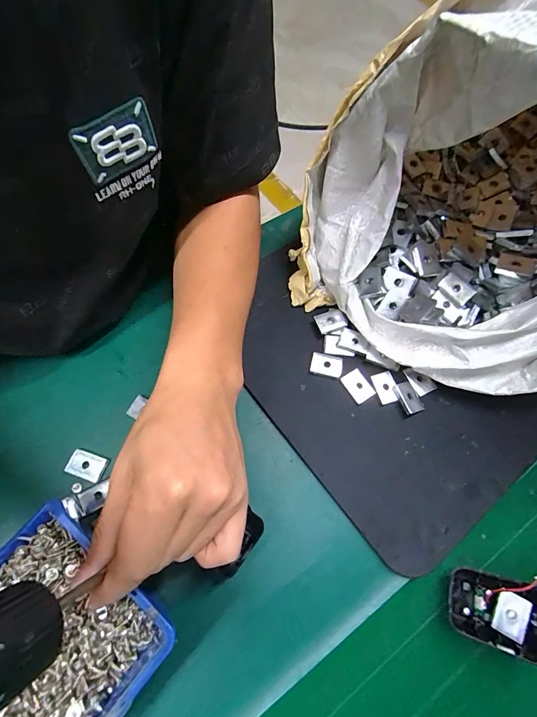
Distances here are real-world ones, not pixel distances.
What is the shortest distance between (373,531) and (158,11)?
342 mm

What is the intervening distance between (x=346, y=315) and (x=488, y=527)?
0.214 m

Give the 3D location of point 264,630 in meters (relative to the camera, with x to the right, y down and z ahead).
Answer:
(-0.003, 0.201, 0.255)

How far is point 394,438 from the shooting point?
11.71 inches

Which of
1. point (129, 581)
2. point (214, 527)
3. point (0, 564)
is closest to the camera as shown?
point (129, 581)

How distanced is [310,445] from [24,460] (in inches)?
9.30

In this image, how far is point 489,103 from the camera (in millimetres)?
204

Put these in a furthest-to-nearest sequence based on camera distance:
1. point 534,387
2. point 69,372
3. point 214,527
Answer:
point 69,372
point 534,387
point 214,527

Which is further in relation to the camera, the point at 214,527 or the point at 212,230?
the point at 212,230

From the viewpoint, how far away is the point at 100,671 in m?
0.210

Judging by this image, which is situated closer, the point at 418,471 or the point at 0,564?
the point at 0,564

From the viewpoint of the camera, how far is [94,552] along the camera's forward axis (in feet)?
0.580

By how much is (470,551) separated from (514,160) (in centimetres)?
38.1

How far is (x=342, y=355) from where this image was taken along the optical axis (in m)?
0.321

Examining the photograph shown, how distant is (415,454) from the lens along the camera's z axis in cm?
29.4

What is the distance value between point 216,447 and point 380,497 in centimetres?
16.2

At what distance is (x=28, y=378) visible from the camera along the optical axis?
309 mm

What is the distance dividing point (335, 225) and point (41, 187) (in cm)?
23.0

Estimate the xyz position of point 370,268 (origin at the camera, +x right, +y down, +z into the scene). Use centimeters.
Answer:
(9.3, -8.2, 31.3)

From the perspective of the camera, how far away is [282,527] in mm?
278

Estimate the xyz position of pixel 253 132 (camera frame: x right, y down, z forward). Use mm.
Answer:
(-12, -170, 260)

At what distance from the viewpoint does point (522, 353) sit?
0.258m

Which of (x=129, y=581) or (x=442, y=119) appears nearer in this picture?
(x=129, y=581)
